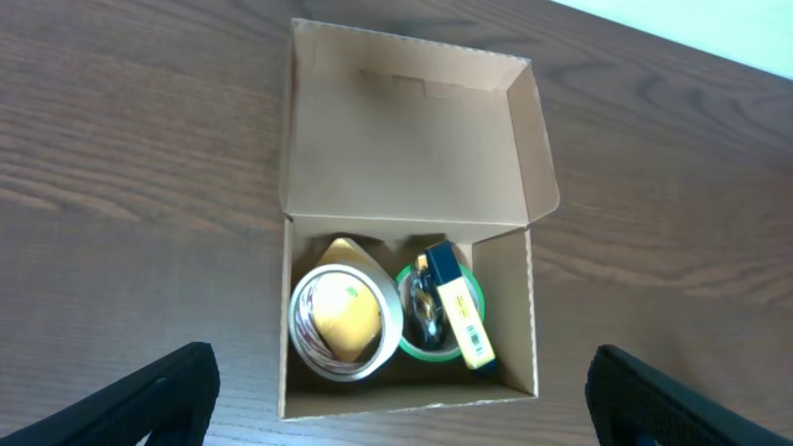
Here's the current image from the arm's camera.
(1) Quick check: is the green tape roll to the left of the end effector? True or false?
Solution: false
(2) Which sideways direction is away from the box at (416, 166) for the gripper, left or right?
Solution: left
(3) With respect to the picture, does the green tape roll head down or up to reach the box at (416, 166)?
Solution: up
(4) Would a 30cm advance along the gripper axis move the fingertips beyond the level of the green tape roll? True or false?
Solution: true
